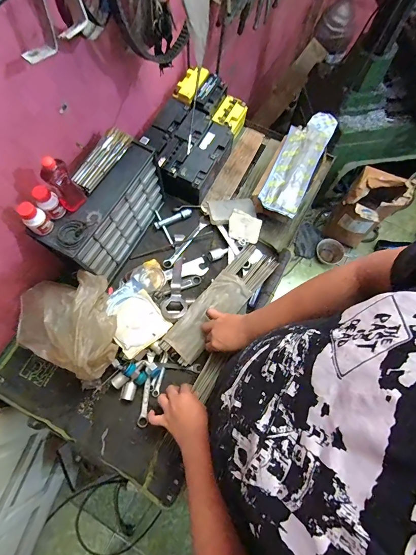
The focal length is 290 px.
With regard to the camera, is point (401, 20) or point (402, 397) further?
point (401, 20)

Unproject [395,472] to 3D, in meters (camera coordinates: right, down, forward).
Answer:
(0.120, 0.124, 0.185)

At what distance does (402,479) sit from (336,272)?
32.3 cm

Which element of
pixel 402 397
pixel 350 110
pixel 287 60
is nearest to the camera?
pixel 402 397

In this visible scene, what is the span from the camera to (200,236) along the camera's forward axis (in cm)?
79.7

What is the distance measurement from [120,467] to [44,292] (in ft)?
1.345

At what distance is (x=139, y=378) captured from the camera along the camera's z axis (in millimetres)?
661

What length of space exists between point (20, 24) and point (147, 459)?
2.651ft

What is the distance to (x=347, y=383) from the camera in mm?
251

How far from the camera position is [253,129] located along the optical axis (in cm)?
91.6

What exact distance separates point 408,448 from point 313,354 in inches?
4.75

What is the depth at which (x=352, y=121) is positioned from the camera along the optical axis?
1.198 metres

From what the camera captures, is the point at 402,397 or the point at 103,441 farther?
the point at 103,441

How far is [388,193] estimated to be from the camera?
1.213 m

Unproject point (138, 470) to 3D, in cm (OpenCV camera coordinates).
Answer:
(-14.9, 41.1, 62.2)

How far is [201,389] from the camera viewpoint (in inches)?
26.11

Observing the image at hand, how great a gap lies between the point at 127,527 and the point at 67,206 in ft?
4.335

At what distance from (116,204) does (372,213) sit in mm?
1078

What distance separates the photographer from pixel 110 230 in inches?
25.27

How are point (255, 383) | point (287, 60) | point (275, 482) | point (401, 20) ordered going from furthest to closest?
point (287, 60) > point (401, 20) > point (255, 383) > point (275, 482)

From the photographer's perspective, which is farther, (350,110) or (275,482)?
(350,110)

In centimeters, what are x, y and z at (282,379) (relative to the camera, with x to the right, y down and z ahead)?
(8.3, 11.4, 32.4)

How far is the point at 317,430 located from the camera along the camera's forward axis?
256 millimetres
